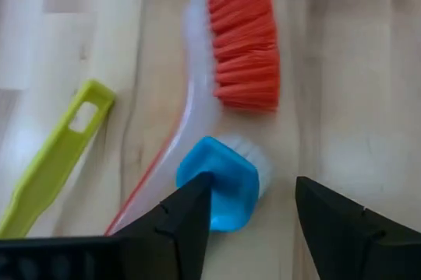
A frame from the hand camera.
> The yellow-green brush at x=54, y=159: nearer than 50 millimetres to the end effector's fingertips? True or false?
false
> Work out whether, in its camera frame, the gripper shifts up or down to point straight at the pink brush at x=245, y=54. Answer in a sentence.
For the fingers to point right at the pink brush at x=245, y=54, the wrist-cam view says move up.
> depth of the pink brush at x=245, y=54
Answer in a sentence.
Looking through the camera, the pink brush at x=245, y=54 is about 133 millimetres away.
